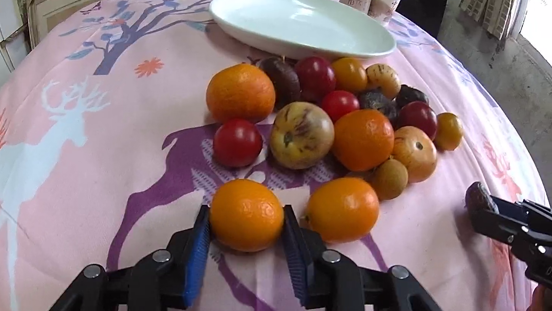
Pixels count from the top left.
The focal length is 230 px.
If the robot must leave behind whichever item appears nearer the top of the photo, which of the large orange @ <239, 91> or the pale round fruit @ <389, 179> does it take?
the pale round fruit
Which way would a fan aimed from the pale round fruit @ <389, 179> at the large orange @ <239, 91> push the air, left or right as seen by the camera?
left
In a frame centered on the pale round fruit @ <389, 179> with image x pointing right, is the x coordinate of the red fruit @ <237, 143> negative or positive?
negative
